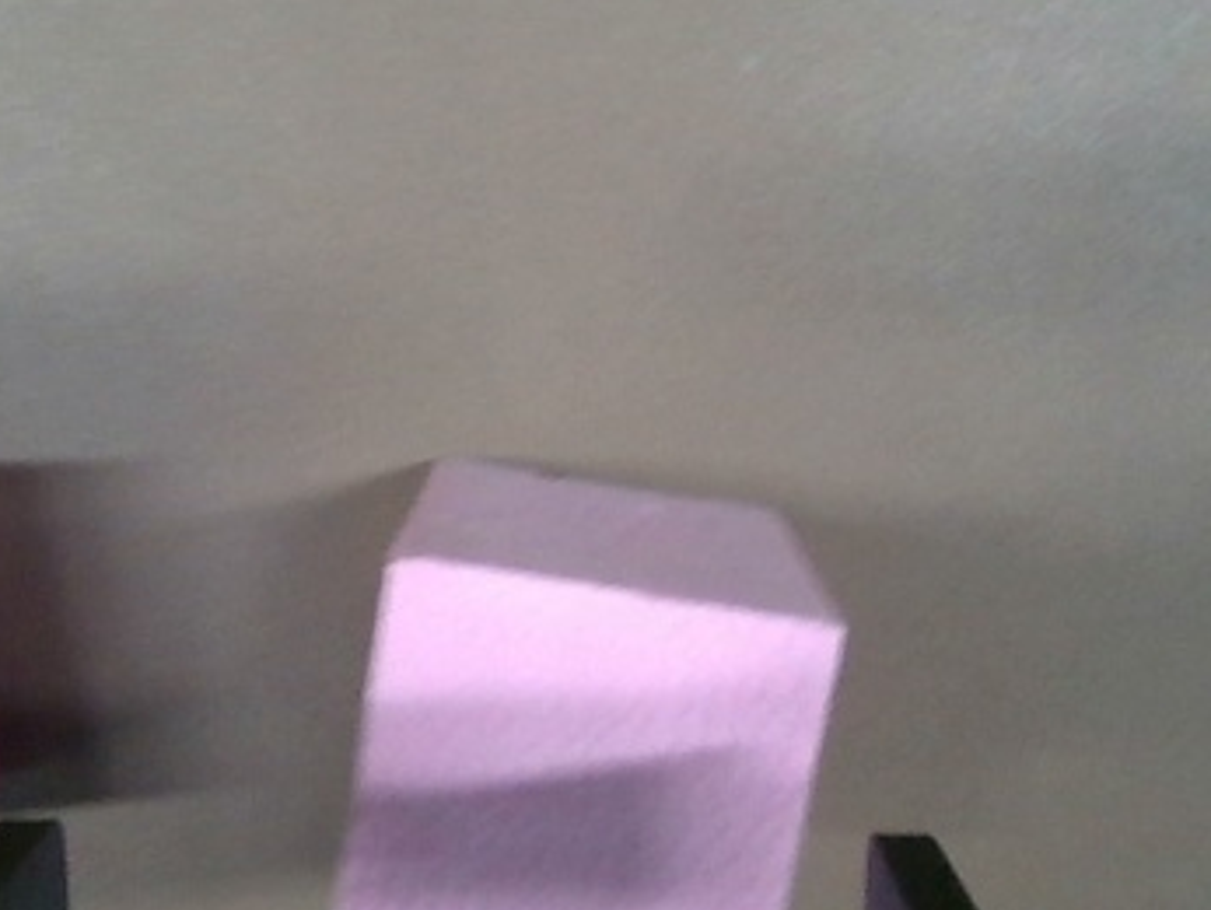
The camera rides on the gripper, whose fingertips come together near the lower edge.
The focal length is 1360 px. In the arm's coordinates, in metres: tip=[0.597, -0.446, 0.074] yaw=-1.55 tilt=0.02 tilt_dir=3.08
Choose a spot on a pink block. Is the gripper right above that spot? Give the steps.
Pink block: at (600, 656)
Going straight down, the gripper lands at: (474, 857)
Error right in the image ≈ 0.017 m
Error up in the image ≈ 0.027 m
Image right, in the arm's axes = (cos(yaw), sin(yaw)) = (cos(-1.55), sin(-1.55)) = (0.021, -1.000)
Image up, in the arm's axes = (-sin(yaw), cos(yaw)) = (1.000, 0.021)
Move = error right × image right + error up × image up = 0.017 × (0.021, -1.000) + 0.027 × (1.000, 0.021) = (0.027, -0.016) m
New position = tip + move = (0.597, -0.446) + (0.027, -0.016) = (0.624, -0.462) m
Distance to move = √(0.027² + (-0.016)²) = 0.031 m
Lined up (within 0.02 m)? 0.031 ≥ 0.02, so no
